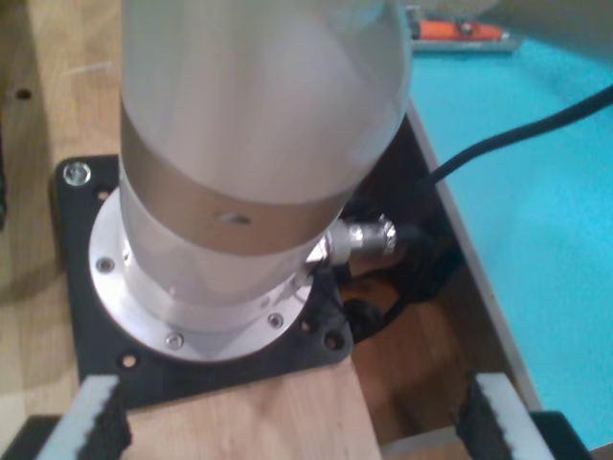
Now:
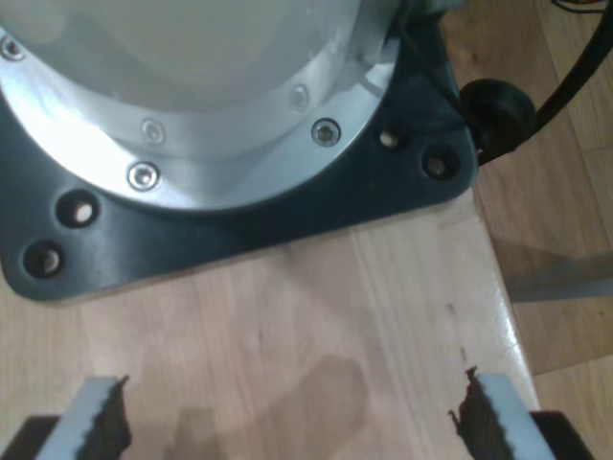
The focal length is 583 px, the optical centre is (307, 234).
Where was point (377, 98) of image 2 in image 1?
[302, 304]
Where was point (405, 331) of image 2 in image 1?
[314, 439]
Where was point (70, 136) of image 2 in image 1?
[137, 315]
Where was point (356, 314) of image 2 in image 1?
[287, 428]
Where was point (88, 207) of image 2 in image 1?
[133, 358]
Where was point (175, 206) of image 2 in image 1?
[190, 359]
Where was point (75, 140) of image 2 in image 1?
[139, 317]
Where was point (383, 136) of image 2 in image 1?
[303, 324]
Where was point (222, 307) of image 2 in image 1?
[208, 421]
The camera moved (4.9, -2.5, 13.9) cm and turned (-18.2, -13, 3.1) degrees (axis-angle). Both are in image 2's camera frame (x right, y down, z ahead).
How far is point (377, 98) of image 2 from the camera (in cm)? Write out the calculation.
In image 1: (302, 304)
Lens distortion: small
Corrected for the turn = (302, 304) rotated by (18.2, 13, -3.1) degrees = (437, 112)
Parallax in x = 437 − 377 = 60 px
Pixels from centre = 437 − 307 = 130 px
Depth = (focal length × move right − pixels from centre × move ahead) ÷ parallax = (583 × 4.9 − 130 × 13.9) ÷ 60 = (2856.7 − 1807) ÷ 60 = 1049.7 ÷ 60 = 17.5 cm
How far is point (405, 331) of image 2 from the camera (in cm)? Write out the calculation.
In image 1: (314, 439)
Lens distortion: small
Corrected for the turn = (314, 439) rotated by (18.2, 13, -3.1) degrees = (452, 244)
Parallax in y = 244 − 331 = -87 px
Pixels from centre = 244 − 234 = 10 px
Depth = (focal length × move down − pixels from centre × move ahead) ÷ parallax = (583 × (-2.5) − 10 × 13.9) ÷ (-87) = (-1457.5 − 139) ÷ (-87) = -1596.5 ÷ (-87) = 18.4 cm
